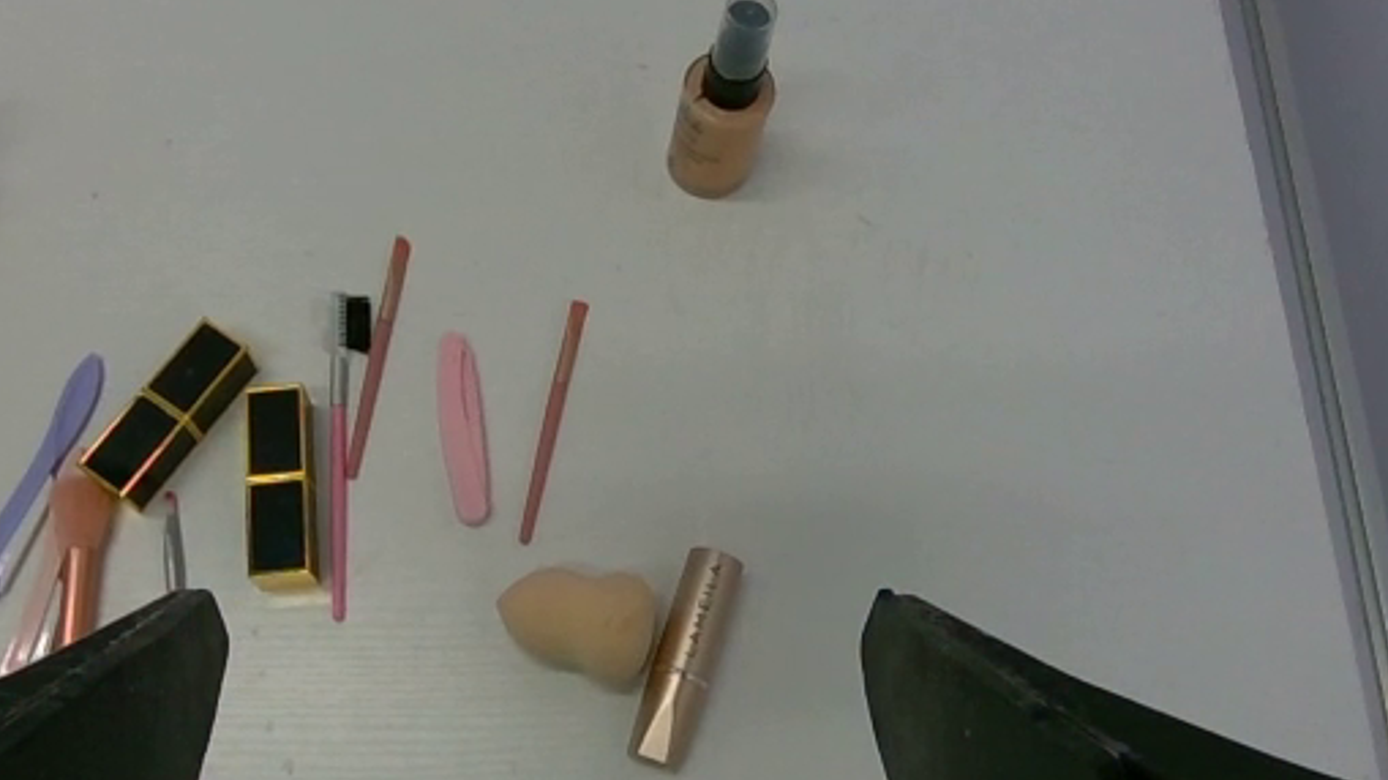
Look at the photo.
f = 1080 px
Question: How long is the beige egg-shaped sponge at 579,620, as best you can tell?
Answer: 5.3 centimetres

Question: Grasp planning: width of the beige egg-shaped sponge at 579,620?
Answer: 3.5 centimetres

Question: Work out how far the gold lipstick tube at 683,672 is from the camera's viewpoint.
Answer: 37.8 centimetres

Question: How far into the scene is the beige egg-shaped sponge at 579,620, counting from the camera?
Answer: 36.9 centimetres

